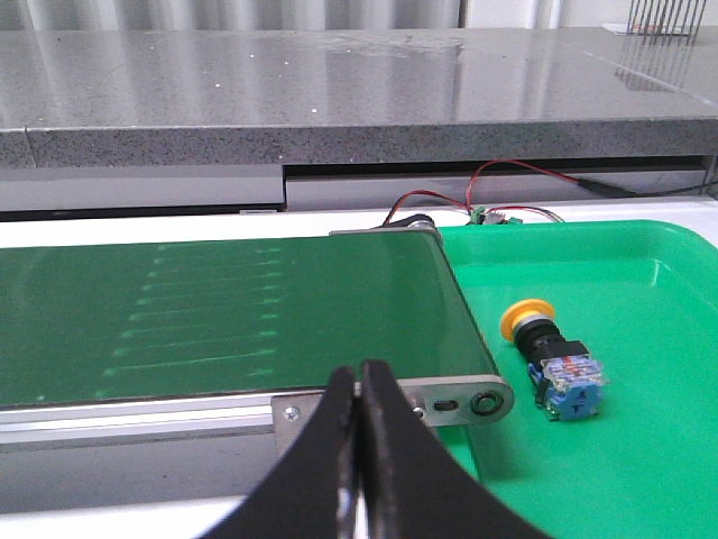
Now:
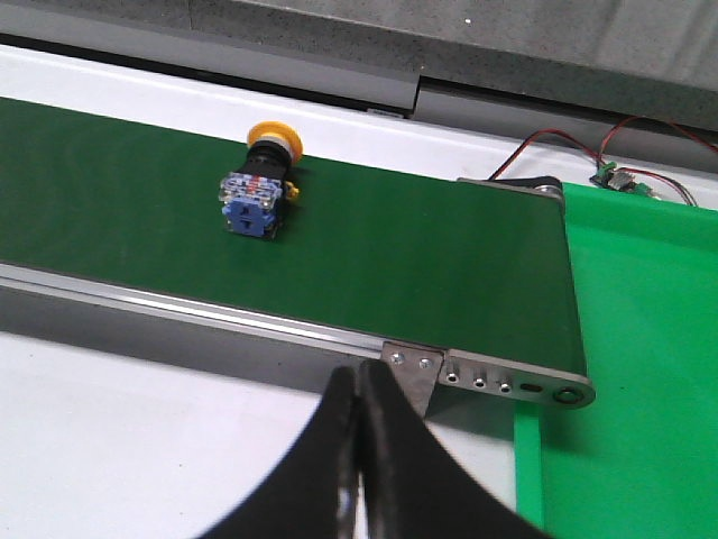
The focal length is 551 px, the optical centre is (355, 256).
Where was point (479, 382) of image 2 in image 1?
hidden
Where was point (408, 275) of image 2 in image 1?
[291, 326]
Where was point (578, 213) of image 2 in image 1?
[460, 252]
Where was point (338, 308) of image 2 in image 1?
[213, 375]
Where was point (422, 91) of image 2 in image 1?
[288, 182]
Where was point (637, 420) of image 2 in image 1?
[576, 427]
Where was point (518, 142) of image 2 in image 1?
[390, 208]
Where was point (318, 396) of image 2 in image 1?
[218, 501]
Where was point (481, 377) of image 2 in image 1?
hidden
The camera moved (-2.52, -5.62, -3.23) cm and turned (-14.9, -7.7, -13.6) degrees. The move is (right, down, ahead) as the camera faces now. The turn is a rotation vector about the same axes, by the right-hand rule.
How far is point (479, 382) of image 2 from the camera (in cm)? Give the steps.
In image 1: hidden, so can't triangulate
Depth ≈ 29.9 cm
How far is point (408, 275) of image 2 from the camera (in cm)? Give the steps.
In image 1: (291, 326)
Lens distortion: small
Without the rotation = (291, 326) rotated by (14.9, 7.7, 13.6) degrees = (367, 175)
Parallax in y = 175 − 275 = -100 px
Pixels from centre = 175 − 256 = -81 px
Depth = (focal length × move down − pixels from centre × move ahead) / parallax = (551 × (-5.62) − (-81) × (-3.23)) / (-100) = (-3096.62 − 261.63) / (-100) = -3358.25 / (-100) = 33.6 cm
